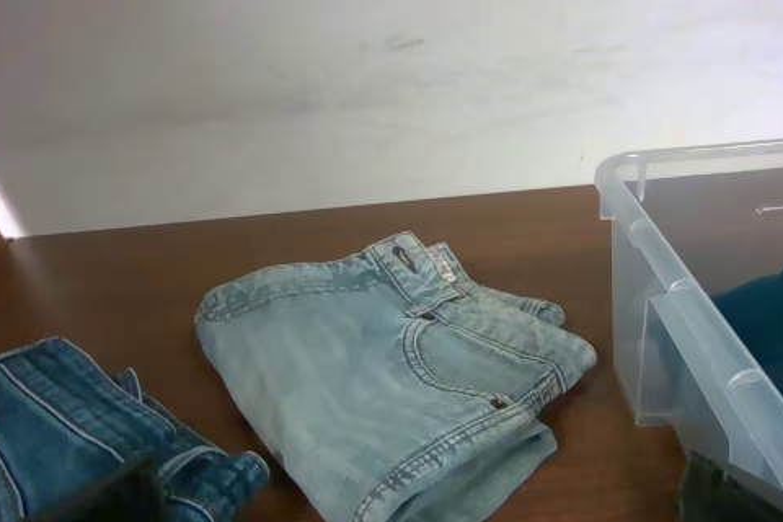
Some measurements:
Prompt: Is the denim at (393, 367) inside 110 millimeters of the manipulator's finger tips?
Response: no

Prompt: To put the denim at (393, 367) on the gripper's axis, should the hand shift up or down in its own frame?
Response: down

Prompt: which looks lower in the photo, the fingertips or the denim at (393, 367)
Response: the fingertips

